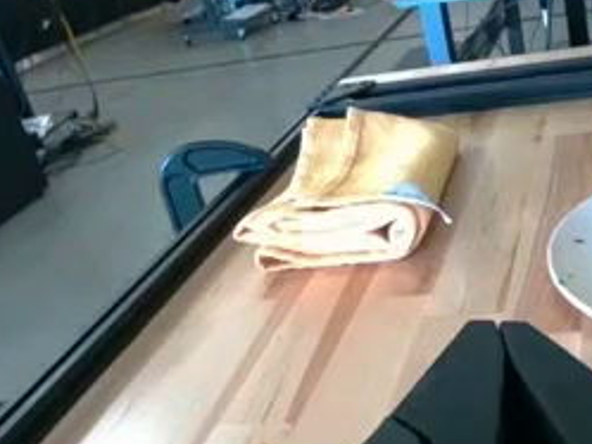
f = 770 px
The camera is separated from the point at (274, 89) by 15.6 ft.
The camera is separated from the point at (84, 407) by 1.5 ft.
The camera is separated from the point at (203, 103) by 15.9 ft.
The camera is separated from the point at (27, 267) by 10.4 ft.
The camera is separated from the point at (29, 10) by 17.6 ft.
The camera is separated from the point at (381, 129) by 2.1 ft.
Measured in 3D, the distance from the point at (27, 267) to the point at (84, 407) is 9.4 ft.
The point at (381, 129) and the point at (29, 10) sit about 17.1 ft from each other.
